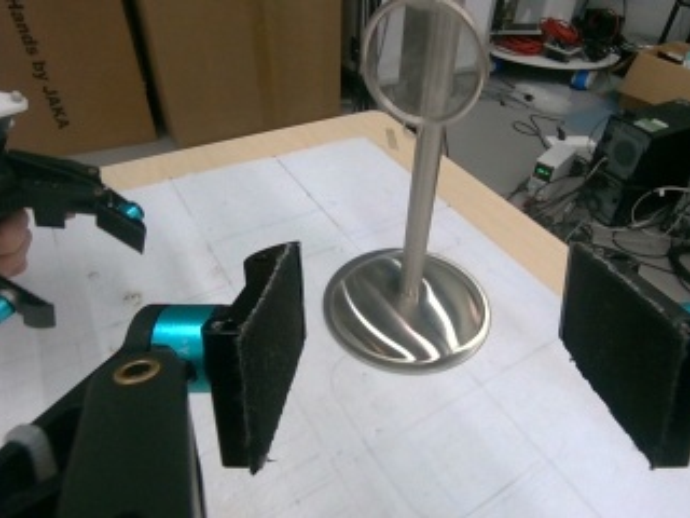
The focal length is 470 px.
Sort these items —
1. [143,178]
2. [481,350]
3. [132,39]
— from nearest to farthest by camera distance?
[481,350]
[143,178]
[132,39]

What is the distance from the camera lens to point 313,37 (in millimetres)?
1922

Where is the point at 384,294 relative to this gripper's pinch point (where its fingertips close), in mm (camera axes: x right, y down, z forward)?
(17, 25, 301)

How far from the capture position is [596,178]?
157.2 centimetres

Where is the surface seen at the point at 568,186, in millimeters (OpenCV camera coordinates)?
(843, -272, 1698)

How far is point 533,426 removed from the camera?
0.326 m

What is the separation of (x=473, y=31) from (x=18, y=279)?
430 millimetres

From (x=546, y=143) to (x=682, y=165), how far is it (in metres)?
0.625

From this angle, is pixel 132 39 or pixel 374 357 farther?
pixel 132 39

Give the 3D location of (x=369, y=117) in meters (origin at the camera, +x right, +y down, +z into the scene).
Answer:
(0.041, -0.224, 0.741)

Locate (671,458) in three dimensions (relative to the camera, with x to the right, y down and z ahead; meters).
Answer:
(0.051, 0.032, 0.069)

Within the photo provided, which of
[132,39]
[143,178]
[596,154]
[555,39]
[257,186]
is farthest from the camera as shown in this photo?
[555,39]

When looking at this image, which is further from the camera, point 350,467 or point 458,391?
point 458,391

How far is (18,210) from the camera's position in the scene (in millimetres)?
343

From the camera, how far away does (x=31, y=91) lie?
166.3cm

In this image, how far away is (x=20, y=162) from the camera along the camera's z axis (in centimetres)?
33.8

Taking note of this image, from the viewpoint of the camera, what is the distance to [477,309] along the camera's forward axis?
1.321ft

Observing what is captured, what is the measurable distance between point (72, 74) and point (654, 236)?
6.875 ft

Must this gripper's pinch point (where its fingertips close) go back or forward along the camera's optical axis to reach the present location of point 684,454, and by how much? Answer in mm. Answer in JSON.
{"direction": "back", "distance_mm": 43}

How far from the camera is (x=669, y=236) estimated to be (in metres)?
1.524

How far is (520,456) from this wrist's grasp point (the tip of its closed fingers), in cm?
25.6

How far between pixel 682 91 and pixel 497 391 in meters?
2.409

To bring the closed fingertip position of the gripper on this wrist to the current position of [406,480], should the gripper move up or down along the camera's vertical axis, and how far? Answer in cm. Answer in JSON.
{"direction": "down", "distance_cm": 13.6}

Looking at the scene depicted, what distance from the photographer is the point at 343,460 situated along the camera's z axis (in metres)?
0.310

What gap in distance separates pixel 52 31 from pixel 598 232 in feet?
6.334

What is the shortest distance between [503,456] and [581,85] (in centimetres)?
282.4

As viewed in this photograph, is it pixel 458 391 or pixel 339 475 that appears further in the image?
pixel 458 391
